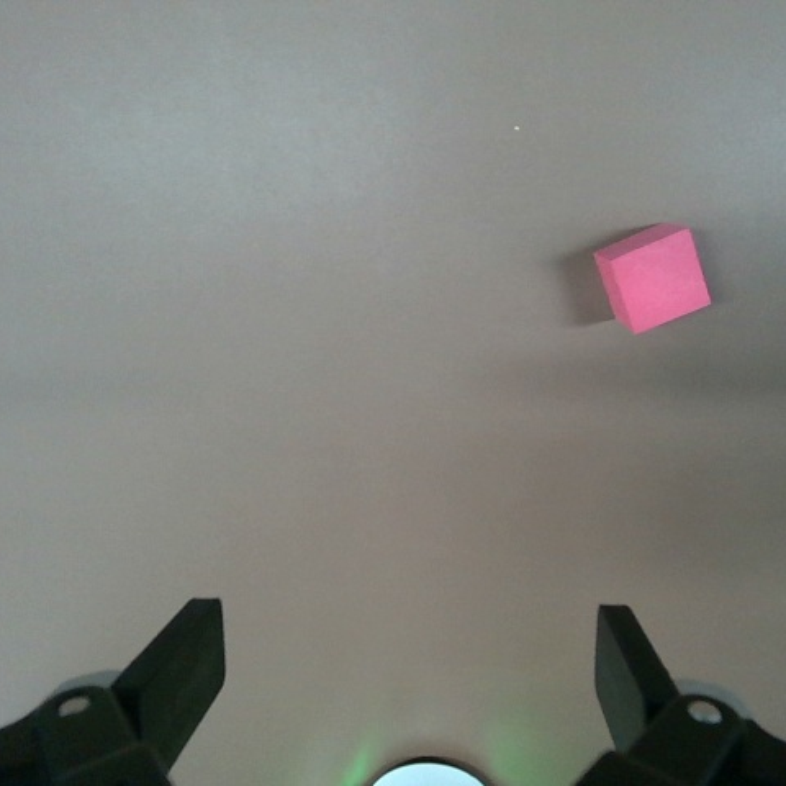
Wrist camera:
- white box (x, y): White box not visible
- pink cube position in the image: column 652, row 279
